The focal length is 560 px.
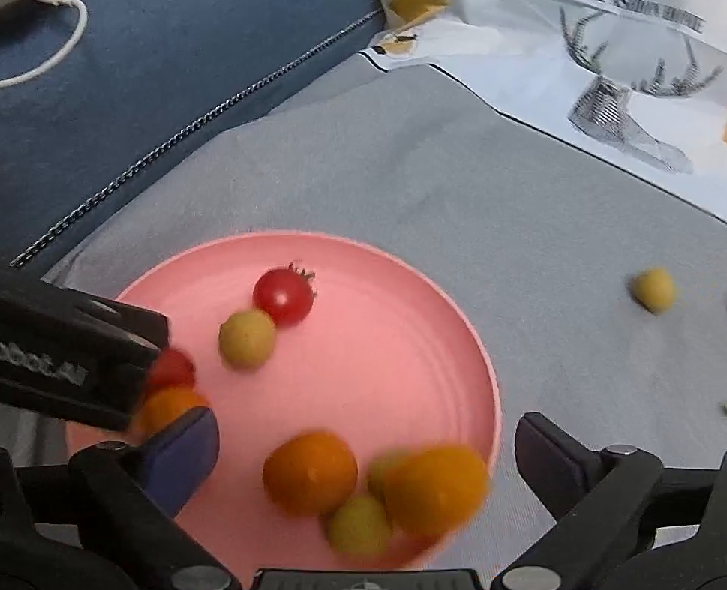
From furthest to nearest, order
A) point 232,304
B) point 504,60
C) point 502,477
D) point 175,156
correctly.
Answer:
point 504,60
point 175,156
point 232,304
point 502,477

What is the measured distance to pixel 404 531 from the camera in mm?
209

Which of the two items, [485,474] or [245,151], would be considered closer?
[485,474]

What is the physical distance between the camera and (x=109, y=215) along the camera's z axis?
32.0 centimetres

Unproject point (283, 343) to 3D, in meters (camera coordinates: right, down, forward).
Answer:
(-0.040, 0.025, 0.284)

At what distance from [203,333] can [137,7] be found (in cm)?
19.8

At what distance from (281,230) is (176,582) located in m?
0.29

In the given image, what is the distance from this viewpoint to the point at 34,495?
0.261ft

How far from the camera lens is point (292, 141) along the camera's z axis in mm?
381

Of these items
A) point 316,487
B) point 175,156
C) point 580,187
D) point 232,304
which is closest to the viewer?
point 316,487

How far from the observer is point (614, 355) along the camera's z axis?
0.997ft

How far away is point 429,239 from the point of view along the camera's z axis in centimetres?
35.6

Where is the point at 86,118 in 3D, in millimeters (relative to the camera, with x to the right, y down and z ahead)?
(-154, -97, 274)

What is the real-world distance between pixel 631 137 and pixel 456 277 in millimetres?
257

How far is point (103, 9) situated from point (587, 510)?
330 millimetres

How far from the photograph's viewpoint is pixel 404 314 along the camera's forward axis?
29.4 centimetres

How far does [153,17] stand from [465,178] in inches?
9.50

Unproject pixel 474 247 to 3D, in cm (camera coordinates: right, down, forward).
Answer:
(7.1, -3.1, 35.5)

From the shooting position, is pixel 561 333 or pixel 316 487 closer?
pixel 316 487

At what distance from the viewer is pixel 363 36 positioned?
1.713 ft

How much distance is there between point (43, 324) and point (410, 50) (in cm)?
50.6

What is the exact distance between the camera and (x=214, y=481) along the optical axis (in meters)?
0.23

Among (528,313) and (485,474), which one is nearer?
(485,474)
